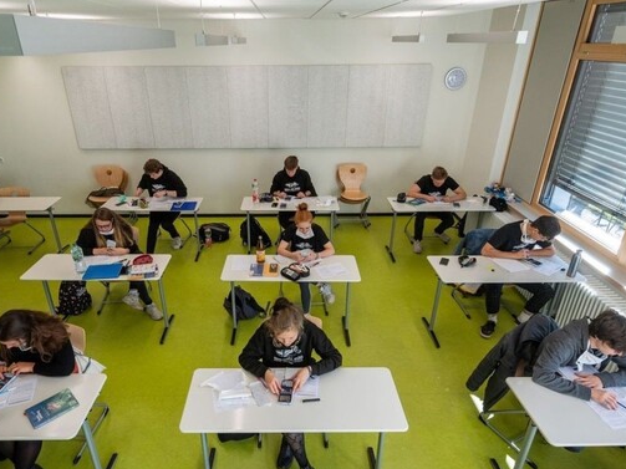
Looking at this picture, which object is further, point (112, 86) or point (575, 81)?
point (112, 86)

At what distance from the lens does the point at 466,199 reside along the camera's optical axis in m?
6.46

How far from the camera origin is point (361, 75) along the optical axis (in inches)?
269

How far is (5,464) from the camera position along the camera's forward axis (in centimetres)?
322

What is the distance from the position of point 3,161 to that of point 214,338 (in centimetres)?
541

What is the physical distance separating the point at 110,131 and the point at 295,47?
3.34 m

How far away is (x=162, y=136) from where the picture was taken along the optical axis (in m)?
7.02

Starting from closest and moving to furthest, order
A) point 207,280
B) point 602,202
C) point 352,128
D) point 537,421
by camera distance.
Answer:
point 537,421
point 602,202
point 207,280
point 352,128

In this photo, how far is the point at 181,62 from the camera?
662 centimetres

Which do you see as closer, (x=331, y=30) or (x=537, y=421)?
(x=537, y=421)

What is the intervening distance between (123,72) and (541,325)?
6643 mm

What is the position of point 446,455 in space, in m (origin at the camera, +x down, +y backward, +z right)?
(1.78, -3.40, 1.06)

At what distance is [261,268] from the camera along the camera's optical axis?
431cm

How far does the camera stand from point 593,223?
198 inches

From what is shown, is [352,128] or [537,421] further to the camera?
[352,128]

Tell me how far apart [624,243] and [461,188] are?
2.66 metres

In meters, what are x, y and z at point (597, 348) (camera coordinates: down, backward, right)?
(0.79, -2.95, 1.95)

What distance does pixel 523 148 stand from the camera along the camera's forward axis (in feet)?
20.1

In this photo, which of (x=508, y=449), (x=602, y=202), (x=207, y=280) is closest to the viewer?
(x=508, y=449)

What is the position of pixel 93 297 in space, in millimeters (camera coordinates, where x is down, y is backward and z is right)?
(816, -5341, -2826)

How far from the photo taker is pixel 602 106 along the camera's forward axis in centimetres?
484

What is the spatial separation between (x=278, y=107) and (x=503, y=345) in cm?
506

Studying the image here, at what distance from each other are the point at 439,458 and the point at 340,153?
5.14 m
